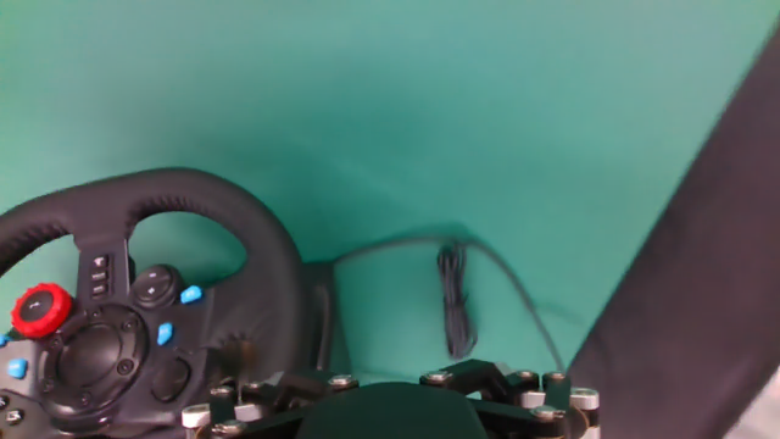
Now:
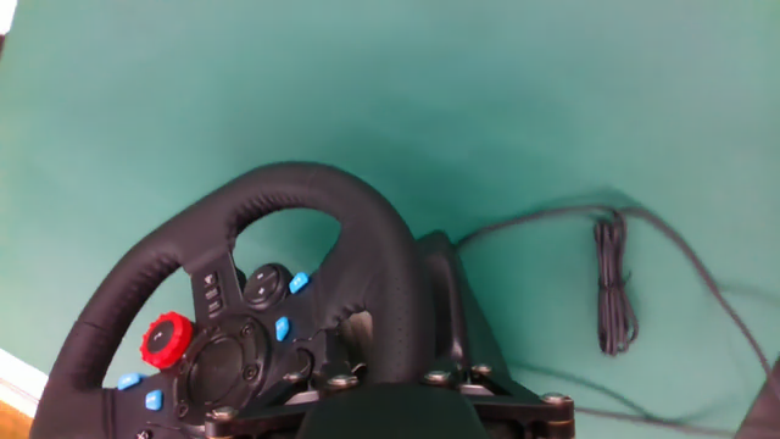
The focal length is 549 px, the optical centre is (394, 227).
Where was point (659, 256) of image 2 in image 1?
[490, 280]
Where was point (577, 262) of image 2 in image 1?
[425, 283]
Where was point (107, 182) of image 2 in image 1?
out of view
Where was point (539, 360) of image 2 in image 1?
[391, 364]
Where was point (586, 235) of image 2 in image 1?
[433, 261]
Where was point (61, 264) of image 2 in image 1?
out of view
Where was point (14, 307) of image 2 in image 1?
out of view
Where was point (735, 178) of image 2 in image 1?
[550, 220]
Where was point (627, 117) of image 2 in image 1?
[469, 165]
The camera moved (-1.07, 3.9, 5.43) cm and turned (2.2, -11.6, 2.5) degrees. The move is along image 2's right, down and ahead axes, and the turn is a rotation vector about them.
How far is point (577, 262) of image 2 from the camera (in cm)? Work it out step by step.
Same point in image 1: (425, 283)
Lens distortion: small
Without the rotation = (425, 283) rotated by (-2.2, 11.6, -2.5) degrees = (543, 303)
Shift in y = 303 - 262 = 41 px
Pixels from centre = 303 - 227 = 76 px
Depth = (focal length · move down - pixels from centre · move ahead) / shift = (549 · 3.9 - 76 · 5.43) / 41 = (2141.1 - 412.68) / 41 = 1728.42 / 41 = 42.2 cm
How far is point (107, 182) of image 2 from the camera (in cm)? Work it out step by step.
Same point in image 1: out of view, so can't triangulate
Depth ≈ 48.5 cm
